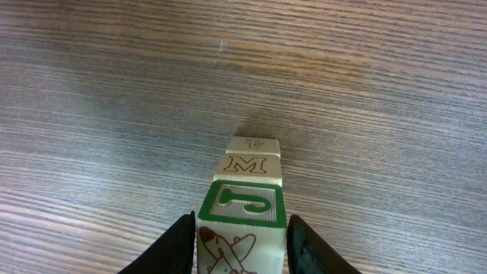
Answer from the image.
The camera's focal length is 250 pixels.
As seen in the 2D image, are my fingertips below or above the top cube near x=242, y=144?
The fingertips appear below the top cube near x=242, y=144 in the 2D image.

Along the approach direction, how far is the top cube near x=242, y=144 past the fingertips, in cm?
About 5.8 cm.

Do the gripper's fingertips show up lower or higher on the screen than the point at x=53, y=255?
The gripper's fingertips are higher in the photo.

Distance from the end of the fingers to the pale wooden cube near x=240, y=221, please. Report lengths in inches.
0.7 in, roughly.

